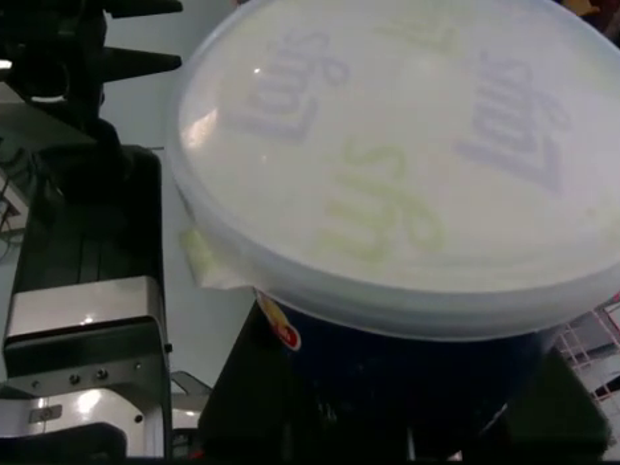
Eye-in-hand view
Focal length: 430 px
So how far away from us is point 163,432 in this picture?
around 41.6 centimeters

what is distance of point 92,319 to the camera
around 44.2 centimeters

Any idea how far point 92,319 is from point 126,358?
around 5.0 centimeters

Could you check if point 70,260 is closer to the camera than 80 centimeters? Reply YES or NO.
YES

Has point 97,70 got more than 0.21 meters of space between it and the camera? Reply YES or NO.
YES

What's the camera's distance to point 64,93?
around 40.8 centimeters

